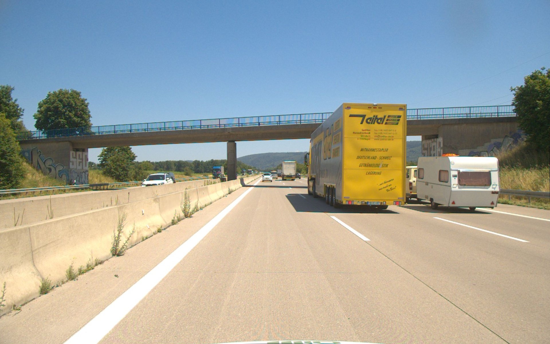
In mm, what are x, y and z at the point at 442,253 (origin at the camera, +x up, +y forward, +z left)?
(-1551, 8947, -3154)

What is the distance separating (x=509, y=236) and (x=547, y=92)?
29.4 metres

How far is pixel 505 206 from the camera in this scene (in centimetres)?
2200

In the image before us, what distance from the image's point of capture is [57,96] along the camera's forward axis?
230 ft

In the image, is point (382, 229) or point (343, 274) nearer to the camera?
point (343, 274)

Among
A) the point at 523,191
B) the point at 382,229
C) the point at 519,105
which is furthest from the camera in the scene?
the point at 519,105

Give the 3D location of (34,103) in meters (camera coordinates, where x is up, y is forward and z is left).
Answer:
(9.35, 69.53, 36.82)

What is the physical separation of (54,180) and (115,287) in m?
57.0

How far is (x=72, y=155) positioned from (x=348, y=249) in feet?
190

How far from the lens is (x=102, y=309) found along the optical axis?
5166mm

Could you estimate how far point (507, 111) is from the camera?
47.8 meters

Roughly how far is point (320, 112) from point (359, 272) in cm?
4159

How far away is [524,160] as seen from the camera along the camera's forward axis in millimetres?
36127

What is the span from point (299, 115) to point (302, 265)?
4176 cm

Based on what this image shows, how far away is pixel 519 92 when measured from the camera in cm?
3679

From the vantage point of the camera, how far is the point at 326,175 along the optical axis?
23550 mm

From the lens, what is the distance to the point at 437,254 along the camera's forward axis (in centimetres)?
874

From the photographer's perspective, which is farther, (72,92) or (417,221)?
(72,92)

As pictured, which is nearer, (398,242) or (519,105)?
(398,242)

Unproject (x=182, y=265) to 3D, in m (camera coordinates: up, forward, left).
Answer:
(-1.52, 7.68, 1.61)

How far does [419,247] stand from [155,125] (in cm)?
4878

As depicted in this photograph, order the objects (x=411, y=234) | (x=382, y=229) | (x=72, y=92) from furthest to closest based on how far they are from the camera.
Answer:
(x=72, y=92)
(x=382, y=229)
(x=411, y=234)

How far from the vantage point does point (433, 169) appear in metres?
20.6
